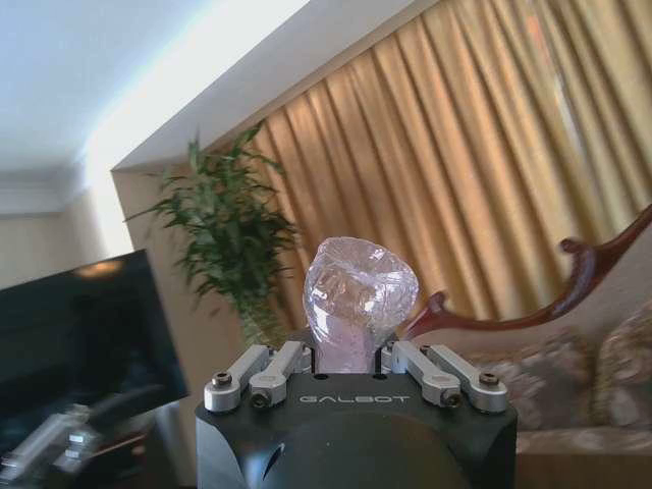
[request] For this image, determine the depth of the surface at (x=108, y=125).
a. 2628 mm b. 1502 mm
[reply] a
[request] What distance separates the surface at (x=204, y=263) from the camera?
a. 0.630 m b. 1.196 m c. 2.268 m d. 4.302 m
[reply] c
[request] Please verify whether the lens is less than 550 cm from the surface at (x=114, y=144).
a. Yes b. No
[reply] a
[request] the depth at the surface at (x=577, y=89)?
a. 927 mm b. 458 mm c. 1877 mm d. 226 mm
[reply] c
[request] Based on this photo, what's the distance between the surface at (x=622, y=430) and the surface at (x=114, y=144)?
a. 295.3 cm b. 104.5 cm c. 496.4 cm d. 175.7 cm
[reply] a
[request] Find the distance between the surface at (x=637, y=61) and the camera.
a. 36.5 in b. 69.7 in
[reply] b
